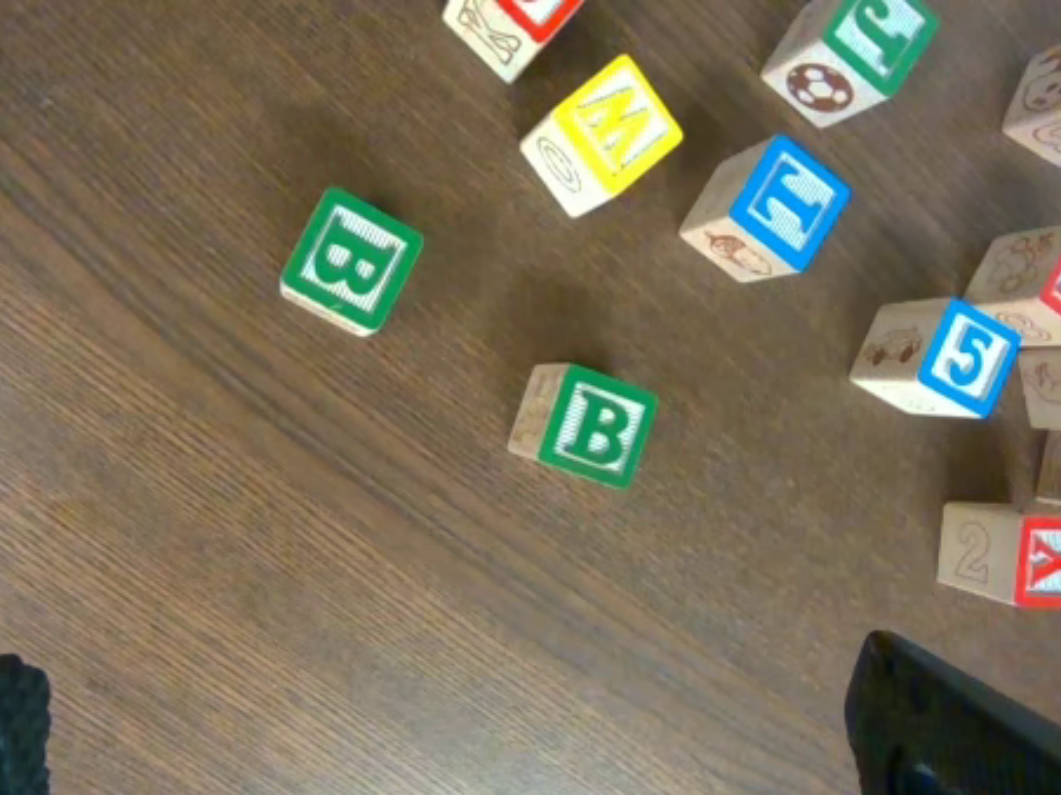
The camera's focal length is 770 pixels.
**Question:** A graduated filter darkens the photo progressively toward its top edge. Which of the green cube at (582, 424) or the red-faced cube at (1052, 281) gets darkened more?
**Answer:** the red-faced cube

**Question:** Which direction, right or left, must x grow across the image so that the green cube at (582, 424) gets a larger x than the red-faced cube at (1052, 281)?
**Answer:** left

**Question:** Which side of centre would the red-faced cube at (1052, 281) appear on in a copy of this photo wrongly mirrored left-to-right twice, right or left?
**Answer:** right

